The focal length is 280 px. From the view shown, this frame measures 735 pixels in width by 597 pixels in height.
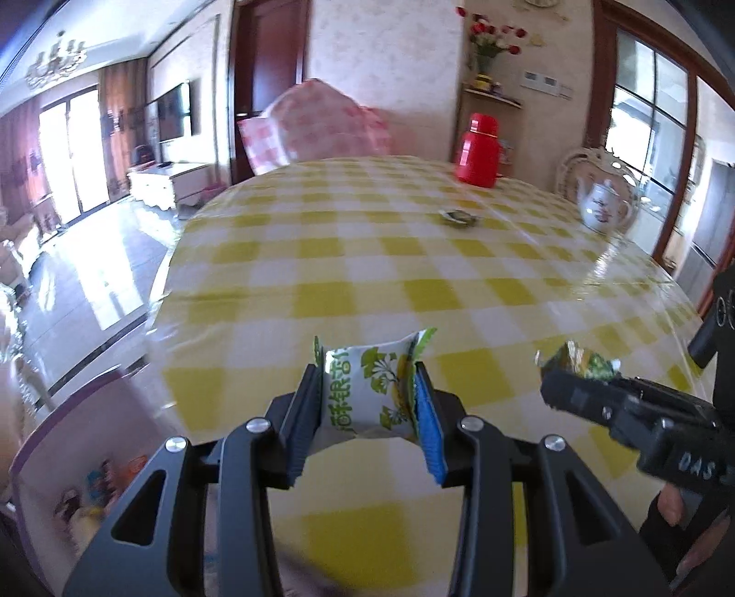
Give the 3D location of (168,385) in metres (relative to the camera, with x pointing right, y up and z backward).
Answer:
(-0.158, -0.067, -0.178)

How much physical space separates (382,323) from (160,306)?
0.782 feet

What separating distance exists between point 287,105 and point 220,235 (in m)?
1.028

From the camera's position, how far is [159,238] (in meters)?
2.081

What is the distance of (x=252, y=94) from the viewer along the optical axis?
1793 mm

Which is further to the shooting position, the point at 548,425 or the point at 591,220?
the point at 591,220

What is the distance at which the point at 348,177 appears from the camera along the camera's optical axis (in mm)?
678

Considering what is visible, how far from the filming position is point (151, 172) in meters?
2.441

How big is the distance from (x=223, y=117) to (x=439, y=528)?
2.972 metres

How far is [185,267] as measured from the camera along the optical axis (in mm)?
309

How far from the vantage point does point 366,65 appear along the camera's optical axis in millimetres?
1178

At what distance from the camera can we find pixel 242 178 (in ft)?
7.732

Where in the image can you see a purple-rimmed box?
(91, 459)

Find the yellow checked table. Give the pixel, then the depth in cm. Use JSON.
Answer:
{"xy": [414, 257], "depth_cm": 36.1}

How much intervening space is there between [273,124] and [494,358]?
123.7cm

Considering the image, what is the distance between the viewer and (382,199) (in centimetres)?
55.0

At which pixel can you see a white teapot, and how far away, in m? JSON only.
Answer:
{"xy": [601, 209], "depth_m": 0.566}

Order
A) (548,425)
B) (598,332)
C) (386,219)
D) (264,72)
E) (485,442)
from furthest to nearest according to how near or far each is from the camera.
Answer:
(264,72)
(386,219)
(598,332)
(548,425)
(485,442)

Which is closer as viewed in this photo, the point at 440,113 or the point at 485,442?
the point at 485,442

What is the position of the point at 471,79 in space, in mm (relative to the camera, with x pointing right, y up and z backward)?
(542, 1158, -1056)

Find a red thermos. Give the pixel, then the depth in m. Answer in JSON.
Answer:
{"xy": [477, 152], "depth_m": 0.712}

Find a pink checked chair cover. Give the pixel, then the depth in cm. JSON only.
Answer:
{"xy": [316, 124], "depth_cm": 110.3}
